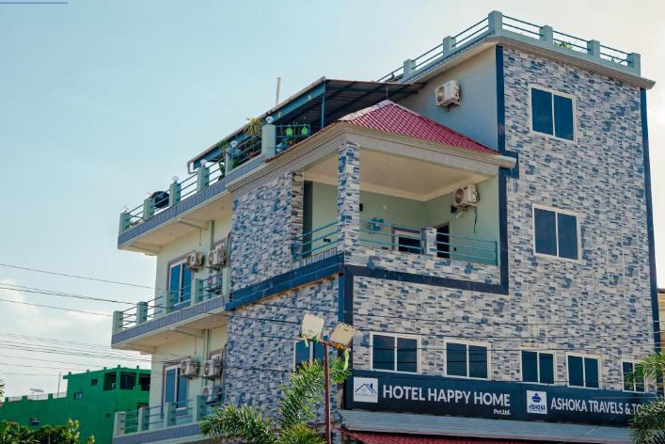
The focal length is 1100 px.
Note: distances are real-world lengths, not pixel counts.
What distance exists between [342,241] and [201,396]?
32.7 ft

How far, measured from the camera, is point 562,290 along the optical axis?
108ft

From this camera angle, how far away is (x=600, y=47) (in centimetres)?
3595

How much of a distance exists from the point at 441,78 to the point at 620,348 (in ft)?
33.7

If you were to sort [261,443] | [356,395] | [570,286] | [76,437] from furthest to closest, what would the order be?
[76,437] → [570,286] → [356,395] → [261,443]

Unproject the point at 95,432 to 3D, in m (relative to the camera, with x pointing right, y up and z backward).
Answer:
(-12.33, -10.95, -57.62)

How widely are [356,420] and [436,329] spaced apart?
366 cm

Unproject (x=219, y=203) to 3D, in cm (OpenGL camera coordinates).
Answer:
(-382, 62, -3736)

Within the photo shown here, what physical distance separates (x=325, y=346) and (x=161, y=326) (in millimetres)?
18562

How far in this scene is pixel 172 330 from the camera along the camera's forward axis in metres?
38.6

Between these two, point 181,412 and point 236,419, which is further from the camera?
point 181,412

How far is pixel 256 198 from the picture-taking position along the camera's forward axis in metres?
34.5

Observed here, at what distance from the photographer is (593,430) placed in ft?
105

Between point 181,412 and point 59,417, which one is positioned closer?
point 181,412

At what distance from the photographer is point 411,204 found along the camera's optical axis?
1369 inches

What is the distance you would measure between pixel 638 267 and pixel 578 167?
379 cm

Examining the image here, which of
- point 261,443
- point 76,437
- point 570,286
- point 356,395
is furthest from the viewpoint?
point 76,437

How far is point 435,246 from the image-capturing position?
31113 millimetres

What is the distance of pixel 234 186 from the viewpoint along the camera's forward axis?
35.6m

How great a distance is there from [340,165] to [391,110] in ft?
11.9

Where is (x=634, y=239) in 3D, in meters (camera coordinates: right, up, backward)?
(9.71, -0.56, -34.94)

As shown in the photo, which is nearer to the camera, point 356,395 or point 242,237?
point 356,395

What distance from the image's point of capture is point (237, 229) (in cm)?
3530
